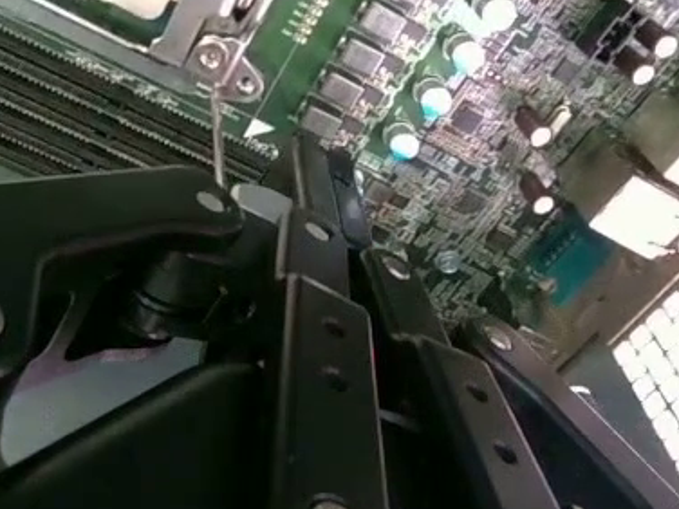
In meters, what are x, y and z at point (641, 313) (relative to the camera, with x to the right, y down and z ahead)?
(0.079, 0.015, 0.199)

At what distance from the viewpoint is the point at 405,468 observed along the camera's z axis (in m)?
0.09

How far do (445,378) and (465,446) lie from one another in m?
0.01

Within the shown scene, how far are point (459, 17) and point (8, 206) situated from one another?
0.442 feet

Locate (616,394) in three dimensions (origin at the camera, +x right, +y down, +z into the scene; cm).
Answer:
(7.1, 3.6, 19.6)

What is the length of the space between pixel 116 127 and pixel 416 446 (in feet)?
0.45

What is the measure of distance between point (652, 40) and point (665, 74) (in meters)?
0.02

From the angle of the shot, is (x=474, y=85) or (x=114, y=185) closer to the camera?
(x=114, y=185)

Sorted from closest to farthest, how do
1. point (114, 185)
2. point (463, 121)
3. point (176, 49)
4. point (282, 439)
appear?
point (282, 439) < point (114, 185) < point (176, 49) < point (463, 121)

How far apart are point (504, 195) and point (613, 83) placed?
0.137ft

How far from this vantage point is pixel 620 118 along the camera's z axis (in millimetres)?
204

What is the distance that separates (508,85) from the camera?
0.646 ft

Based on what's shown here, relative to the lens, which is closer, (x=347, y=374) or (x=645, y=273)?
(x=347, y=374)

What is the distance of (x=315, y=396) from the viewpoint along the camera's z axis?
0.08 m

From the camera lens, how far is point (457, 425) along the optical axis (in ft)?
0.29

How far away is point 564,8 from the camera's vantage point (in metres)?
0.19

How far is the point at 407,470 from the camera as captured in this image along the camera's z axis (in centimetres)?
8.8

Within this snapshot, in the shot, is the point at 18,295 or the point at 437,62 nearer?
the point at 18,295

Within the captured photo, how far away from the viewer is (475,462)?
0.08 metres

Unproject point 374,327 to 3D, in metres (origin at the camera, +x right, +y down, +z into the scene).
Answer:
(0.005, 0.011, 0.113)

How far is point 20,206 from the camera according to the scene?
8.6 centimetres

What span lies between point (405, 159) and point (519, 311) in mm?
60

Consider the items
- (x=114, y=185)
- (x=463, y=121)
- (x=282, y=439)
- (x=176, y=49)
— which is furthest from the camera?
(x=463, y=121)
